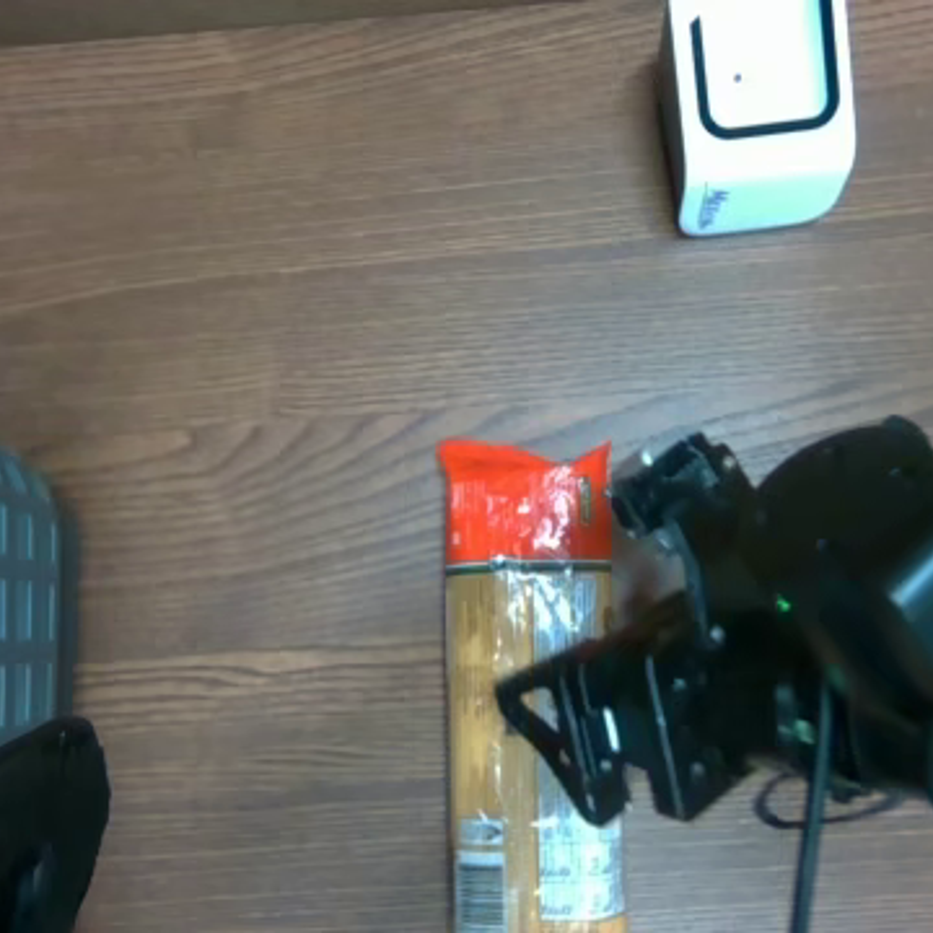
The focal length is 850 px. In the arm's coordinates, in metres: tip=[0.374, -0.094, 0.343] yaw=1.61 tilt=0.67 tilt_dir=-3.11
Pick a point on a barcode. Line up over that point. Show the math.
Barcode: at (480, 869)
Spot straight below the gripper: (525, 688)
Error right in the image ≈ -0.020 m
Error up in the image ≈ -0.086 m
Image right, in the arm's axes = (cos(yaw), sin(yaw)) = (cos(1.61), sin(1.61)) = (-0.039, 0.999)
Image up, in the arm's axes = (-sin(yaw), cos(yaw)) = (-0.999, -0.039)
Move = error right × image right + error up × image up = -0.020 × (-0.039, 0.999) + (-0.086) × (-0.999, -0.039) = (0.087, -0.017) m
Goal = tip + move = (0.374, -0.094) + (0.087, -0.017) = (0.461, -0.111) m
Distance to move = √(0.087² + (-0.017)²) = 0.089 m
Lined up already (within 0.02 m)? 0.089 ≥ 0.02, so no
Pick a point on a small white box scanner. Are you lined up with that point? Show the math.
Small white box scanner: at (755, 53)
Spot straight below the gripper: (525, 688)
Error right in the image ≈ 0.113 m
Error up in the image ≈ 0.313 m
Image right, in the arm's axes = (cos(yaw), sin(yaw)) = (cos(1.61), sin(1.61)) = (-0.039, 0.999)
Image up, in the arm's axes = (-sin(yaw), cos(yaw)) = (-0.999, -0.039)
Move = error right × image right + error up × image up = 0.113 × (-0.039, 0.999) + 0.313 × (-0.999, -0.039) = (-0.317, 0.101) m
Goal = tip + move = (0.374, -0.094) + (-0.317, 0.101) = (0.057, 0.007) m
Distance to move = √((-0.317)² + 0.101²) = 0.333 m
Lined up (within 0.02 m)? 0.333 ≥ 0.02, so no
